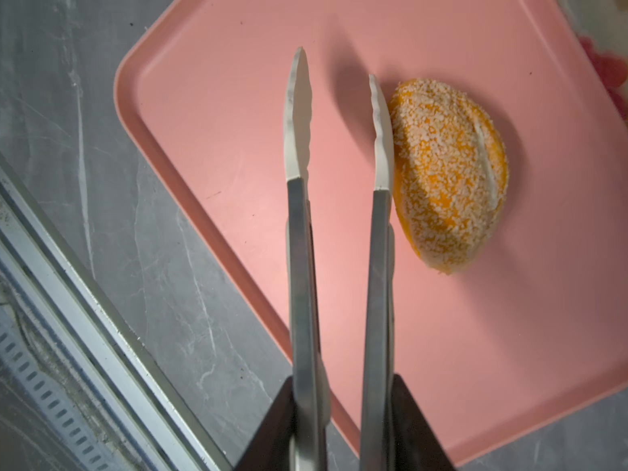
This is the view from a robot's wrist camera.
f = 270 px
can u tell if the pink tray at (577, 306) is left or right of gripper right
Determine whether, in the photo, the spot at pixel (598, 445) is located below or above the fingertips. below
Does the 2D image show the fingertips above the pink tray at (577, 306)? no
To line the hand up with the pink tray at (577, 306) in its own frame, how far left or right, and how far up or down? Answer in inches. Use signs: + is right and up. [6.7, -1.7]
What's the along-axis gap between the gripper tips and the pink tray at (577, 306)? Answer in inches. 3.5
